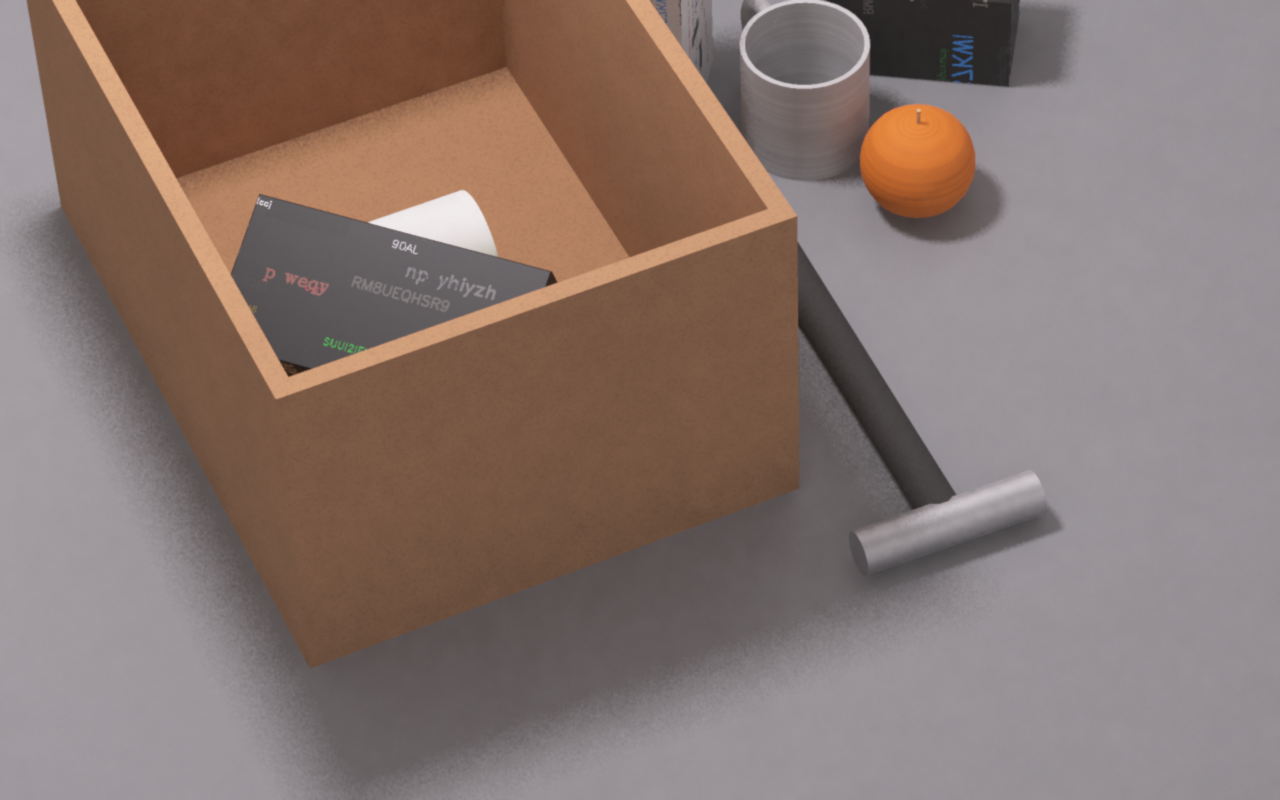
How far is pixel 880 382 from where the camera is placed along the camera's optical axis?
2764 mm

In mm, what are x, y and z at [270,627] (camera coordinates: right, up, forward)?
(-205, -126, 2686)

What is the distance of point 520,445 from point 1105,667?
1.129 feet

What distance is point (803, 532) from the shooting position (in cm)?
272.1

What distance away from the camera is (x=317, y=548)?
2.598m

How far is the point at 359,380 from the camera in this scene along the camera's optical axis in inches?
99.23

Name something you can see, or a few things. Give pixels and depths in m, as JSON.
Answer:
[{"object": "hammer", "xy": [904, 451], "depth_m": 2.727}]

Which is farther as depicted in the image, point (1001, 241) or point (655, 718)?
point (1001, 241)

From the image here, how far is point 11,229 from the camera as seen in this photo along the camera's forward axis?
2.902 m

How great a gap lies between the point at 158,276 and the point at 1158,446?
0.575 metres

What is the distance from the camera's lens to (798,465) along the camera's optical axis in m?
2.729

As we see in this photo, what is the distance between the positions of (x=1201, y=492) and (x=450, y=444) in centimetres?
44.4

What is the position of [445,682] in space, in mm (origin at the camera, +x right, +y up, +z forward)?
(-107, -155, 2655)

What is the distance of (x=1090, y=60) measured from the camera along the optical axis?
2.973 m

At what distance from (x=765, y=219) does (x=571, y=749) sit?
0.307 metres

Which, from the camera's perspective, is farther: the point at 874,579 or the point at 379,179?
the point at 379,179

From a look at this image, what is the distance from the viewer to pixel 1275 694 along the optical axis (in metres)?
2.632
